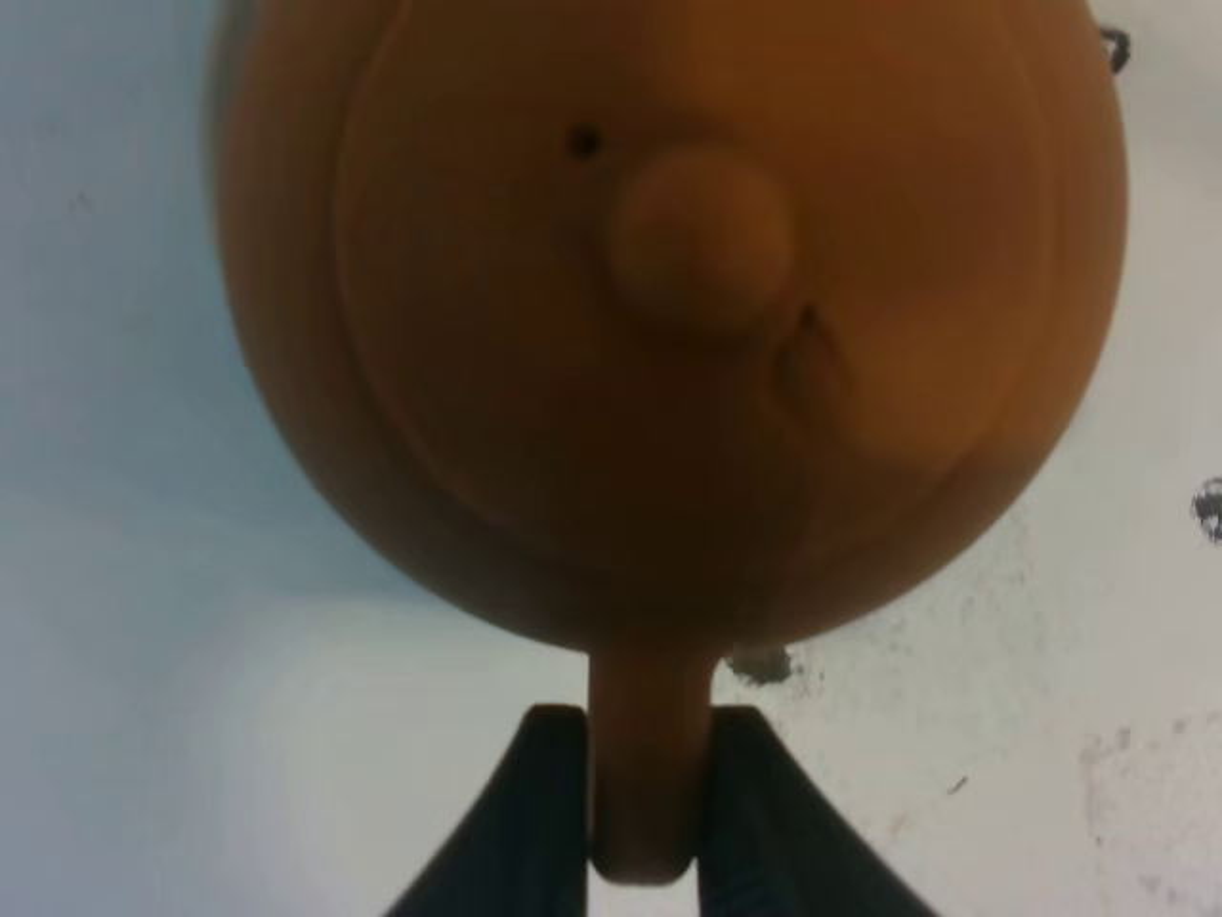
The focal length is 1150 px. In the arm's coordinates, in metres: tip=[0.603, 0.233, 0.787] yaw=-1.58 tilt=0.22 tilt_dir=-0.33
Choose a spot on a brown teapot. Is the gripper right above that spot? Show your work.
Brown teapot: at (669, 325)
Where the gripper would land: (653, 748)
Error right in the image ≈ 0.000 m
Error up in the image ≈ 0.047 m
Image right, in the arm's axes = (cos(yaw), sin(yaw)) = (cos(-1.58), sin(-1.58)) = (-0.009, -1.000)
Image up, in the arm's axes = (-sin(yaw), cos(yaw)) = (1.000, -0.009)
Move = error right × image right + error up × image up = 0.000 × (-0.009, -1.000) + 0.047 × (1.000, -0.009) = (0.047, 0.000) m
Target = tip + move = (0.603, 0.233) + (0.047, 0.000) = (0.650, 0.233) m
Distance to move = √(0.047² + 0.000²) = 0.047 m
Lined up (within 0.02 m)? 0.047 ≥ 0.02, so no
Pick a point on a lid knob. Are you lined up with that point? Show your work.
Lid knob: at (705, 237)
Where the gripper would land: (653, 748)
Error right in the image ≈ 0.003 m
Error up in the image ≈ 0.054 m
Image right, in the arm's axes = (cos(yaw), sin(yaw)) = (cos(-1.58), sin(-1.58)) = (-0.009, -1.000)
Image up, in the arm's axes = (-sin(yaw), cos(yaw)) = (1.000, -0.009)
Move = error right × image right + error up × image up = 0.003 × (-0.009, -1.000) + 0.054 × (1.000, -0.009) = (0.054, -0.003) m
Target = tip + move = (0.603, 0.233) + (0.054, -0.003) = (0.657, 0.230) m
Distance to move = √(0.054² + (-0.003)²) = 0.054 m
Lined up (within 0.02 m)? 0.054 ≥ 0.02, so no
